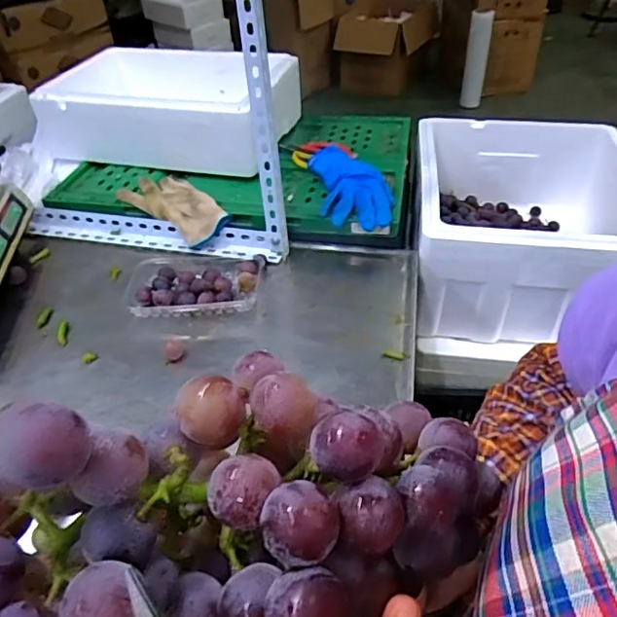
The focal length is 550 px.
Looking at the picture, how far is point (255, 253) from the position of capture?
828mm

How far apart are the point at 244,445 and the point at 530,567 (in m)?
0.116

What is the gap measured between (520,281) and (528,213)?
0.350m

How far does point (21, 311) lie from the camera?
2.497 ft

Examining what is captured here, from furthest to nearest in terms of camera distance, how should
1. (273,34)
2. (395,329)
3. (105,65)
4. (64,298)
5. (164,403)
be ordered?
(273,34)
(105,65)
(64,298)
(395,329)
(164,403)

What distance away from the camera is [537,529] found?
206 millimetres

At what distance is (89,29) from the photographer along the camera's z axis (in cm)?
249.4

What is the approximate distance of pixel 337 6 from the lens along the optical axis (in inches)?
101.15

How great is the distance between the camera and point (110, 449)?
0.182 metres

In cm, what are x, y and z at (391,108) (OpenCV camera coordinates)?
(40.4, -97.1, 265.3)

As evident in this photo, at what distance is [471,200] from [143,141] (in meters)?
0.636

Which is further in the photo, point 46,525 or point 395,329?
point 395,329

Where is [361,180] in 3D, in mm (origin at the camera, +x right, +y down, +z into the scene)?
(80, -193, 825)

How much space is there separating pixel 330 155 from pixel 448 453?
69.0 centimetres

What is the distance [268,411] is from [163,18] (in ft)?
9.290

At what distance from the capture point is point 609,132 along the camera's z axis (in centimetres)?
97.2

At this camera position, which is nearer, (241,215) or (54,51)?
(241,215)

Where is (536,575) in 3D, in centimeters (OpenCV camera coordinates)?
(8.3, 9.7, 19.8)

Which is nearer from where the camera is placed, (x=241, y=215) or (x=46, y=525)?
(x=46, y=525)

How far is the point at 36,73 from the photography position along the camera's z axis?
8.108 ft

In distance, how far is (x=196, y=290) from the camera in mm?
740

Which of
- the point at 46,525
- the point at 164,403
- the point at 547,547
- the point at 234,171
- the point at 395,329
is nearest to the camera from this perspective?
the point at 46,525

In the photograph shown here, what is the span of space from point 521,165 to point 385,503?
100.8 centimetres
